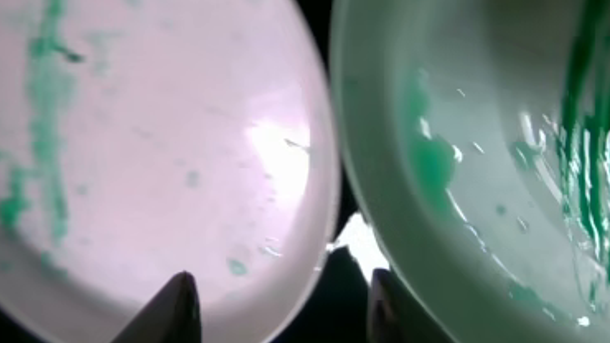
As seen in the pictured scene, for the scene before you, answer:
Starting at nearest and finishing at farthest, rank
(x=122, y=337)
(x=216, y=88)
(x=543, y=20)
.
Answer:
(x=122, y=337), (x=543, y=20), (x=216, y=88)

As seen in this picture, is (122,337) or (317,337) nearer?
(122,337)

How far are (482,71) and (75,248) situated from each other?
0.17 metres

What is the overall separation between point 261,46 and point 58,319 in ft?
0.48

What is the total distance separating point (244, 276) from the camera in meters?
0.19

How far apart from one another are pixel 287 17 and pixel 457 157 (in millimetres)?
58

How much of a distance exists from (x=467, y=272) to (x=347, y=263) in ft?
0.11

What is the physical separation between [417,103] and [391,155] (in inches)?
0.60

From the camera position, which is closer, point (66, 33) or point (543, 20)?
point (543, 20)

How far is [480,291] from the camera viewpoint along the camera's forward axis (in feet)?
0.49

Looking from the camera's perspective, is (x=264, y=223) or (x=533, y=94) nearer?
(x=533, y=94)

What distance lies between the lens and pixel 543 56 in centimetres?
12.5

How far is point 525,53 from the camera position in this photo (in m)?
0.12

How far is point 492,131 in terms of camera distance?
0.444 feet

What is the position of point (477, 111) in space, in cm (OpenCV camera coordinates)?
(4.3, -1.5, 13.4)

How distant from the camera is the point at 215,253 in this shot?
193mm

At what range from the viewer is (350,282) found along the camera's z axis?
167 mm

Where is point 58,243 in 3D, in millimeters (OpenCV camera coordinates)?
(-104, 30, 224)

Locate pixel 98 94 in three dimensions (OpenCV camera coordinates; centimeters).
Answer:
(-7.5, -2.8, 18.7)

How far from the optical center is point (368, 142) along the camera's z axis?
13.9cm

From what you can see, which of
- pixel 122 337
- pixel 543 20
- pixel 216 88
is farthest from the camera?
pixel 216 88

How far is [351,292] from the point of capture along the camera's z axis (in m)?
0.17
